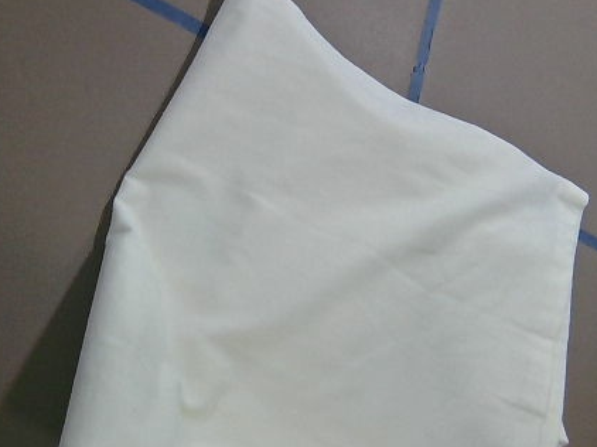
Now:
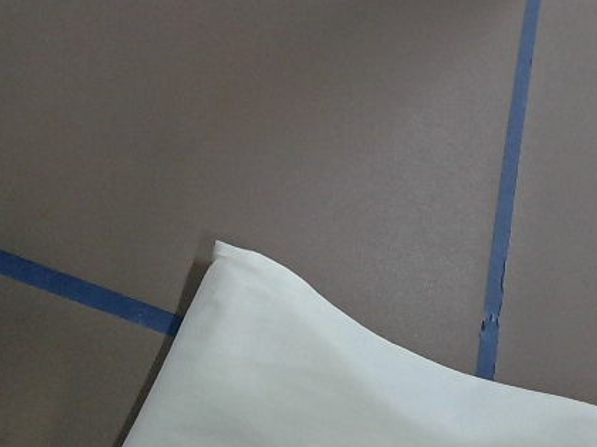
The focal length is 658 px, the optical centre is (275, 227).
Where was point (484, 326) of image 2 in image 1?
[415, 69]
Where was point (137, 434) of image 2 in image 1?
[185, 88]
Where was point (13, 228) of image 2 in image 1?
out of view
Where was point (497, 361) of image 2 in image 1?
[421, 93]
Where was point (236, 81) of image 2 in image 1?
out of view
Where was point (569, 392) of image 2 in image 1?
[466, 119]
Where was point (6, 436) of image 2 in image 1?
[91, 80]
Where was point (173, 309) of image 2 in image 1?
[201, 17]
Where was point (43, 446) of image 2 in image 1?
[116, 90]
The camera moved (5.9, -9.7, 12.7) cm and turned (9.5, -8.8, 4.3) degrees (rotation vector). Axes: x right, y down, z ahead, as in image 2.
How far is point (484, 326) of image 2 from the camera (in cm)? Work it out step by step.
In image 1: (415, 69)
Lens distortion: small
Without the rotation = (415, 69) rotated by (-9.5, 8.8, -4.3) degrees = (511, 163)
Parallax in y = 163 - 326 = -163 px
Pixels from centre = 163 - 227 = -64 px
Depth = (focal length * move down - pixels from centre * move ahead) / parallax = (658 * (-9.7) - (-64) * 12.7) / (-163) = (-6382.6 - (-812.8)) / (-163) = -5569.8 / (-163) = 34.2 cm
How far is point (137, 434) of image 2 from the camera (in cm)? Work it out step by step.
In image 1: (185, 88)
Lens distortion: small
Without the rotation = (185, 88) rotated by (-9.5, 8.8, -4.3) degrees = (282, 203)
Parallax in y = 203 - 434 = -231 px
Pixels from centre = 203 - 227 = -24 px
Depth = (focal length * move down - pixels from centre * move ahead) / parallax = (658 * (-9.7) - (-24) * 12.7) / (-231) = (-6382.6 - (-304.8)) / (-231) = -6077.8 / (-231) = 26.3 cm
